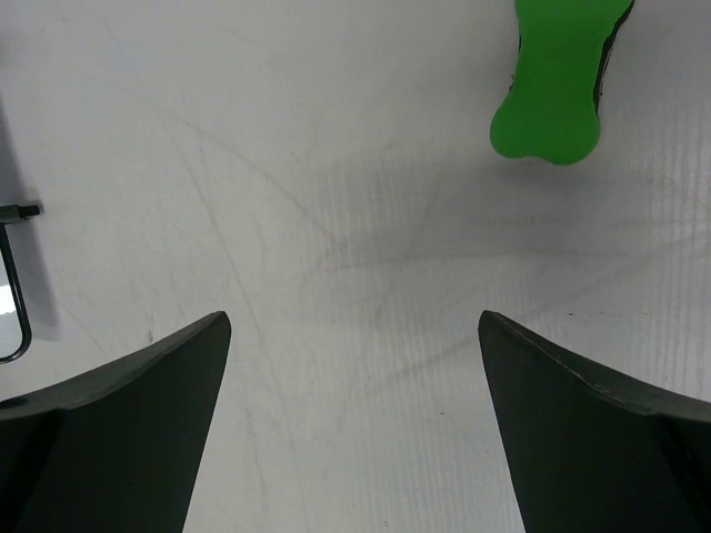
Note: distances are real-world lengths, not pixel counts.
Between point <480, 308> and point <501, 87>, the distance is 10.4 centimeters.
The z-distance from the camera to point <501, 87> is 19.1 centimeters.
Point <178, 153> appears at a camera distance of 29.0 centimeters.
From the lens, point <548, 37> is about 16.3 centimeters away.
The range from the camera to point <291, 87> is 23.9 centimeters.
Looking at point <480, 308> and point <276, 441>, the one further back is point <276, 441>.
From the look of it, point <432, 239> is 22.1 centimeters from the camera.
